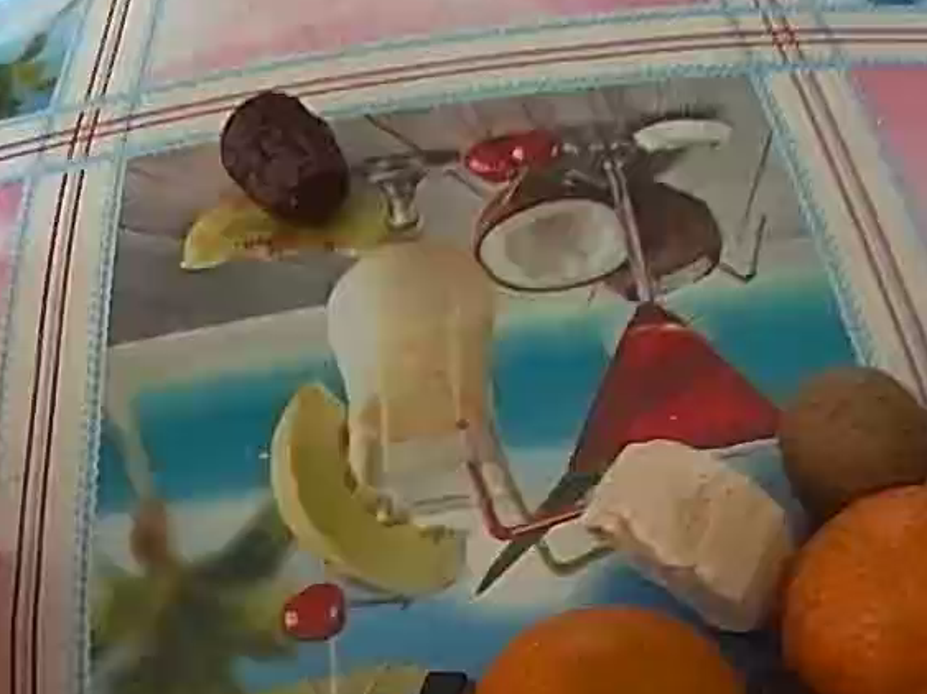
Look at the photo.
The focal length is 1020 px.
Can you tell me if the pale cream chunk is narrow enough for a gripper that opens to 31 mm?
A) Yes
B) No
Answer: A
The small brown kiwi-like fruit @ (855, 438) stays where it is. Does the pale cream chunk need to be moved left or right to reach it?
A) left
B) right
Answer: B
